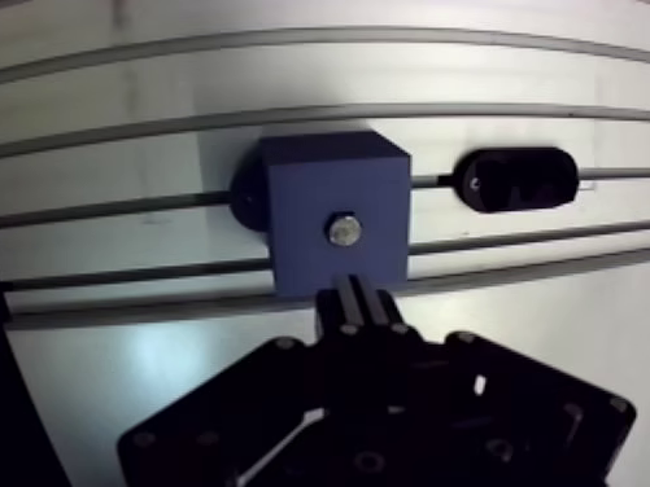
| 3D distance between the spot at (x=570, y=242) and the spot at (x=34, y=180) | 41.0 centimetres. |
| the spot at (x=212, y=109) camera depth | 29.2 centimetres. |
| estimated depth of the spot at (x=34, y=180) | 28.5 centimetres. |
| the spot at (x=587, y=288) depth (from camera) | 39.1 centimetres. |
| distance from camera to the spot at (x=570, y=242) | 38.2 centimetres. |
